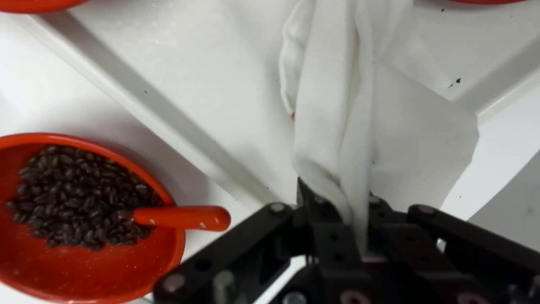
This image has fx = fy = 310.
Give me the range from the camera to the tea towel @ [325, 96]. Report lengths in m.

0.142 metres

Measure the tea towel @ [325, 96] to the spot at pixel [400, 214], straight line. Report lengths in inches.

2.4 inches

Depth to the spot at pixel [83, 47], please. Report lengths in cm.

20.3 centimetres

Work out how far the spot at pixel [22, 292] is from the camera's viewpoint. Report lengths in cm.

25.5 centimetres

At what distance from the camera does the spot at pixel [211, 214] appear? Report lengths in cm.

19.8 centimetres

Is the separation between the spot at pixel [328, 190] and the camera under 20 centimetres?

yes

